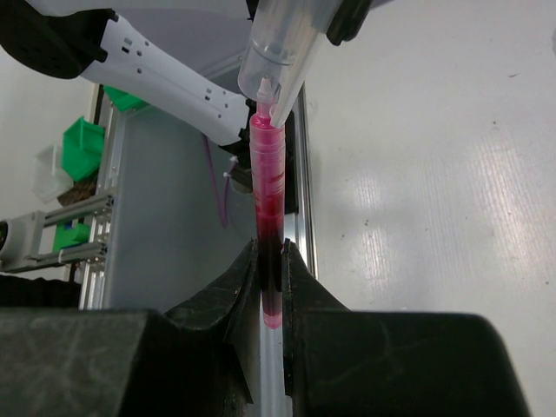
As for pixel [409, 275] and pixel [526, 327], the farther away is pixel [409, 275].
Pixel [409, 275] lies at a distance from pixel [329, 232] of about 5.3 inches.
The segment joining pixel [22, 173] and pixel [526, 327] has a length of 87.0 inches.
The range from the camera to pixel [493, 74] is 18.7 inches.
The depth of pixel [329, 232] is 21.0 inches.
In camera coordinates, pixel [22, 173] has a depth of 70.7 inches.
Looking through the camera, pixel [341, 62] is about 24.2 inches away.
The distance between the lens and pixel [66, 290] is 37.4 inches.
